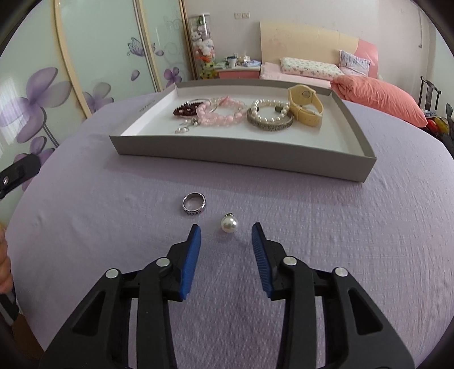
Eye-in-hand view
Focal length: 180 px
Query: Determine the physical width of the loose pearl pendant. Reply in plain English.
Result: Looks like 14 millimetres.
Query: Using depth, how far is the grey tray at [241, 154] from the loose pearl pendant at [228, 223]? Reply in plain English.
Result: It's about 69 millimetres.
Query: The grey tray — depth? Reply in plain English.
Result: 167 millimetres.
